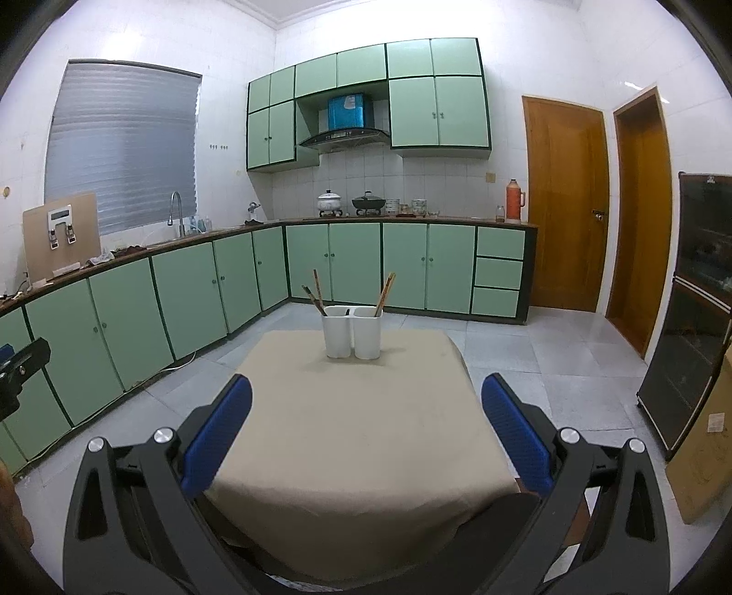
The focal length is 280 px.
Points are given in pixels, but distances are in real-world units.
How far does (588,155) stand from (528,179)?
2.377ft

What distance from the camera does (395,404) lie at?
0.546m

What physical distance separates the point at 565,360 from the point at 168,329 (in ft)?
8.351

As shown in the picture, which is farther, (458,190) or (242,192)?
(242,192)

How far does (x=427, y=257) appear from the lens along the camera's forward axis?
211.0 cm

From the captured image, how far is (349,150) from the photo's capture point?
8.393 ft

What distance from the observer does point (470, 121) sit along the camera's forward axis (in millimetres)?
1716

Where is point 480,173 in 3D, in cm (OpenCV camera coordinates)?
(102.2, -114.0, 221.1)

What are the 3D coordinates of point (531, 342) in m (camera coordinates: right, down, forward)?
(1.167, 0.303, 1.743)

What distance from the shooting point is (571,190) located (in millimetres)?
1922

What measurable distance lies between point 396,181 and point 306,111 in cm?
119.3

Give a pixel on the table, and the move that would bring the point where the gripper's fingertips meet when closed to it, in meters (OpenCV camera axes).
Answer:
[366, 440], offset (-0.003, 0.212, 0.327)

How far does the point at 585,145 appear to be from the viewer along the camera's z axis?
170.5 centimetres

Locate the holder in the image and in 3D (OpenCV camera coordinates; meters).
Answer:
(351, 332), at (-0.040, 0.081, 0.710)

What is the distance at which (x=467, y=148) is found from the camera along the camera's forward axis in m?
1.821

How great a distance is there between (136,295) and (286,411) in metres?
1.347

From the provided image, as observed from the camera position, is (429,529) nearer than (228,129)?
Yes

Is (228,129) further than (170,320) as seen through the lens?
Yes

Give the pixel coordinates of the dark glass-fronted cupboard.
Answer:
[690, 311]

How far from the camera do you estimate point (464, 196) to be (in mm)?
2335

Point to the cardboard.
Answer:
(706, 440)
